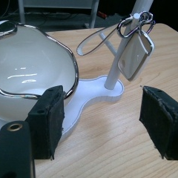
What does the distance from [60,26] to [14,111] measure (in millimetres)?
1823

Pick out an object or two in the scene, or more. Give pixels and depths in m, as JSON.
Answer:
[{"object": "key fob", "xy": [136, 55], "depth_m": 0.218}]

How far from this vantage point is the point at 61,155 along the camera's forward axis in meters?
0.221

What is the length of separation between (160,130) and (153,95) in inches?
0.78

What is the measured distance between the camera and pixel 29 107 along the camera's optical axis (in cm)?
17.2

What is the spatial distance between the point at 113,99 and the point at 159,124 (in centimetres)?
22.0

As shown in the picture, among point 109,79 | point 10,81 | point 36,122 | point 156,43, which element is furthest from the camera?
point 156,43

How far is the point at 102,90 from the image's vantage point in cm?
30.2

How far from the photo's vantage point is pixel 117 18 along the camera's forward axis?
7.517 ft

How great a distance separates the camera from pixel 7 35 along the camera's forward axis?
0.569 ft

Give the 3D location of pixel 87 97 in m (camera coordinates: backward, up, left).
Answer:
(-0.284, -0.015, 0.002)

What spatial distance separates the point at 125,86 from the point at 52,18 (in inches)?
73.84

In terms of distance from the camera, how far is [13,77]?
24.1 centimetres

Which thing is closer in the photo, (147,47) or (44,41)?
(147,47)

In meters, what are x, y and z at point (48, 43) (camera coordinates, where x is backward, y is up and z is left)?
(-0.244, 0.069, 0.062)

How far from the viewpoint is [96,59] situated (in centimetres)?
39.0

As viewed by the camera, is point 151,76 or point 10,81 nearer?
point 10,81

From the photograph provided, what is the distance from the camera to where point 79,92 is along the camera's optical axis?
0.948 ft
